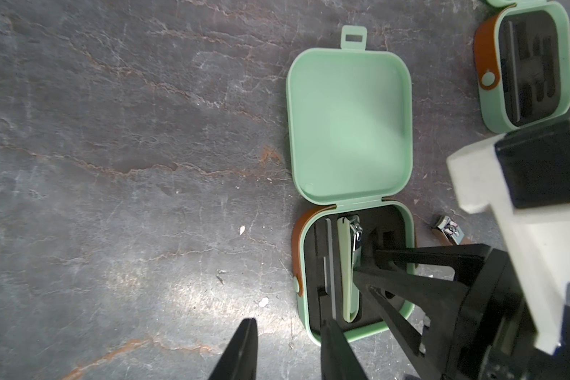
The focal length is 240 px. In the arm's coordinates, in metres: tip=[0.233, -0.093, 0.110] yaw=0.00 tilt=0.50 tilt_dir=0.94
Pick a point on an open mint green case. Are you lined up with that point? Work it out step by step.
Open mint green case: at (353, 331)
Spot straight below the gripper: (247, 256)
Gap right in the picture: about 0.089 m
Gap up in the picture: about -0.068 m
Picture right, in the arm's axes = (cos(yaw), sin(yaw)) = (cos(0.00), sin(0.00)) = (1.000, 0.000)
Picture up, in the arm's axes = (-sin(yaw), cos(yaw)) = (0.000, 1.000)
Move = gap right * picture right + gap up * picture up = 0.089 * (1.000, 0.000) + (-0.068) * (0.000, 1.000) = (0.089, -0.068) m
Target = tip + move = (0.233, -0.093) + (0.089, -0.068) = (0.322, -0.161) m
Length of the move = sqrt(0.089^2 + (-0.068)^2) = 0.112 m
Lined up (within 0.02 m)? 0.112 >= 0.02, so no
